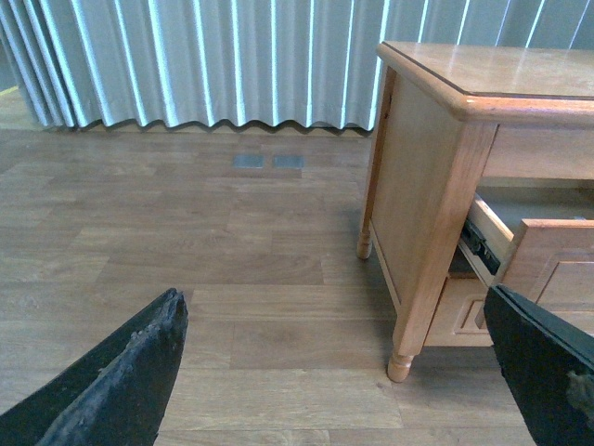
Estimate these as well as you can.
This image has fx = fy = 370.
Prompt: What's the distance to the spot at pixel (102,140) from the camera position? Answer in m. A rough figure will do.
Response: 1.69

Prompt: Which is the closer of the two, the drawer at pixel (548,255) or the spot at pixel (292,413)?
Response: drawer at pixel (548,255)

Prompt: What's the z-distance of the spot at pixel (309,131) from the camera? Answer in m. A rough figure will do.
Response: 1.84

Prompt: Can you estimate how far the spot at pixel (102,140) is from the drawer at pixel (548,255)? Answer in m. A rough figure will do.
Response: 1.80

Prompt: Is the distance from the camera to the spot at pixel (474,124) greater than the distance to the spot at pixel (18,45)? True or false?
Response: False

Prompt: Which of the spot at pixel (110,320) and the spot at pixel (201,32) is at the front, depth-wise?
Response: spot at pixel (110,320)

